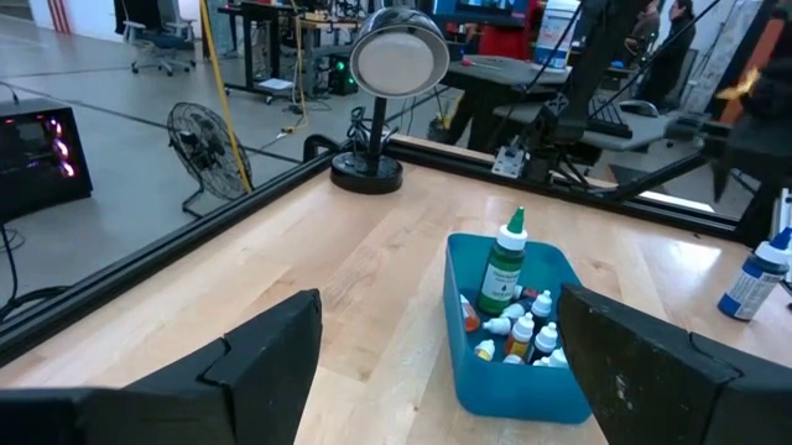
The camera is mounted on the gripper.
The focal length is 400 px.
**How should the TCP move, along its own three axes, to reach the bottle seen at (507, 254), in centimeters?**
Shift 9.0 centimeters to the right, 9.6 centimeters down and 24.5 centimeters forward.

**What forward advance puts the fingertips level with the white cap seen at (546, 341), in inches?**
7.5 inches.

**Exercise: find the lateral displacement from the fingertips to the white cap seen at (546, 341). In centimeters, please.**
Looks like 11.5 centimeters to the right.

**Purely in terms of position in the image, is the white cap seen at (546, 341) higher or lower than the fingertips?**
The white cap seen at (546, 341) is lower in the image.

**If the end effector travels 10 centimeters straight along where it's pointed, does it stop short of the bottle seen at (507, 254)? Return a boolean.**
true

